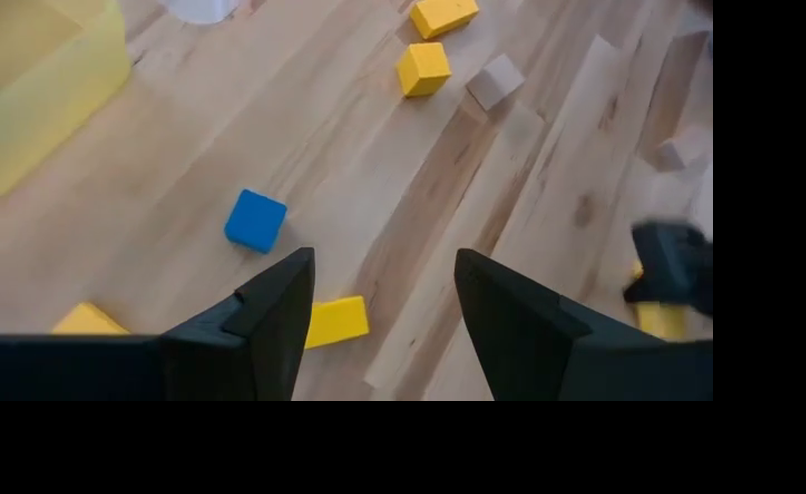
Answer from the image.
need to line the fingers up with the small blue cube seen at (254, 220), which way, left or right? left
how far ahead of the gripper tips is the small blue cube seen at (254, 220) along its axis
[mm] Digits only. 106
